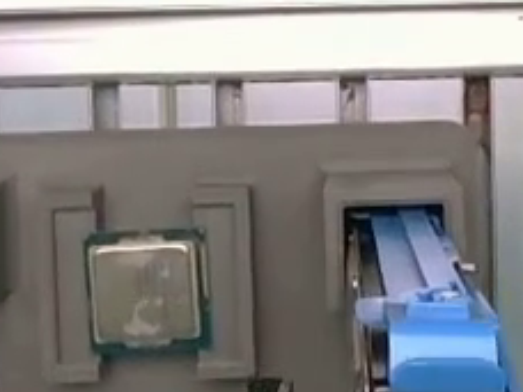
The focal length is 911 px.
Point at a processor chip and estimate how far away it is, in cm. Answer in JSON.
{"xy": [145, 294], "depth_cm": 27.2}
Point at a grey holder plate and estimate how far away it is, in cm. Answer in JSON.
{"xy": [280, 168], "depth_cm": 28.4}
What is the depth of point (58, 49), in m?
0.291
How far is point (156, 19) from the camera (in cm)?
29.2
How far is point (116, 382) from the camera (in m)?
0.285
